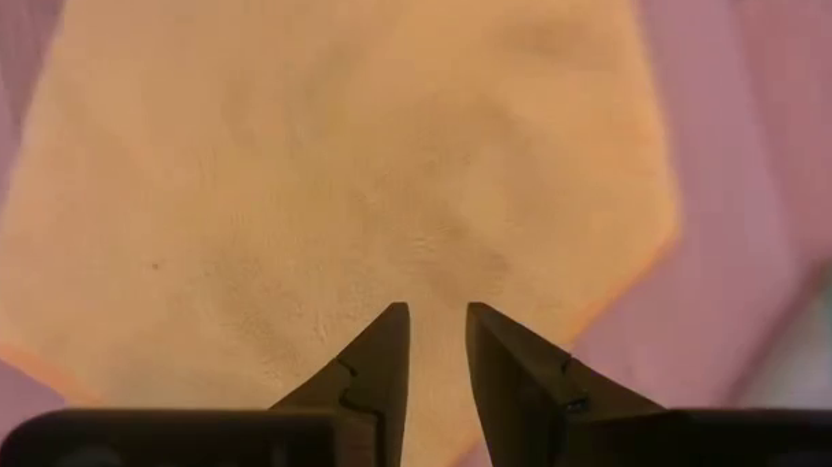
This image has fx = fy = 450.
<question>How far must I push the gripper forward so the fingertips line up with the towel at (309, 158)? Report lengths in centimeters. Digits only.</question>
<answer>9.0</answer>
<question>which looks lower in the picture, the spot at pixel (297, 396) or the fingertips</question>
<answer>the spot at pixel (297, 396)</answer>
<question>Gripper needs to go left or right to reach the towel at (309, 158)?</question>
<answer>left</answer>
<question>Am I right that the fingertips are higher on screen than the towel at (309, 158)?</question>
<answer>no</answer>
